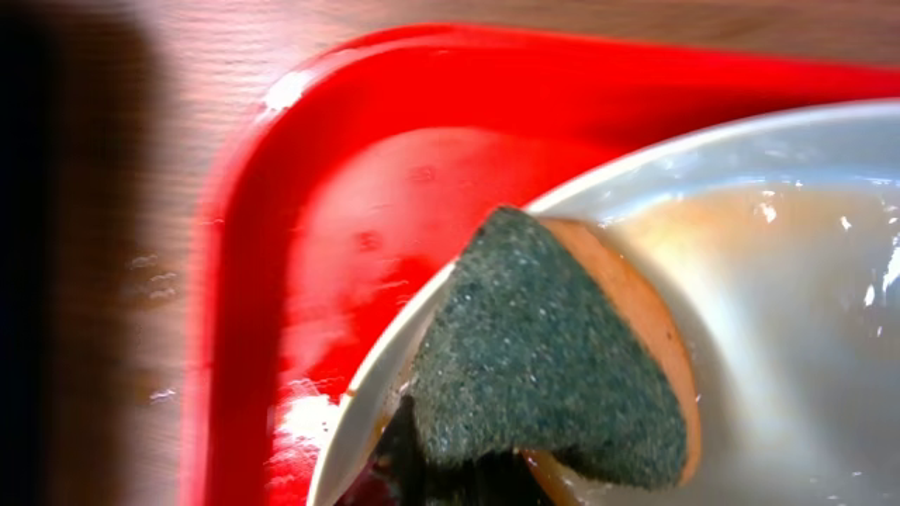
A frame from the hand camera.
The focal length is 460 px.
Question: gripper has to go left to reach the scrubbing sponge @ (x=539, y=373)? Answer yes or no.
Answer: no

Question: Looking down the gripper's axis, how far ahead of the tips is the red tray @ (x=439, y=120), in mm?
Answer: Something like 26 mm.

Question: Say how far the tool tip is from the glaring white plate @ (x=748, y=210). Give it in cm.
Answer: approx 7 cm

